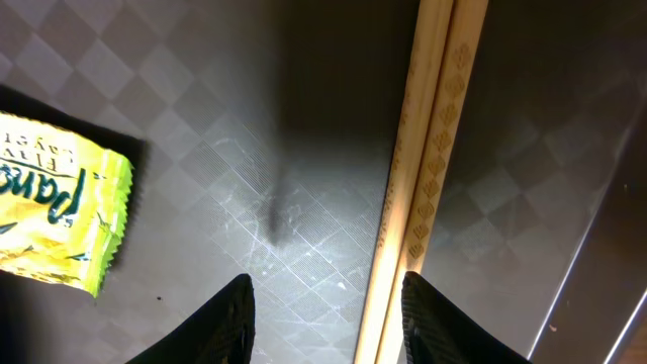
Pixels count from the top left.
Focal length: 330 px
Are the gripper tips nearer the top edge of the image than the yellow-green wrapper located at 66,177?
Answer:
nope
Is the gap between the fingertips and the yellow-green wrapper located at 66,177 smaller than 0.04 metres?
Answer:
nope
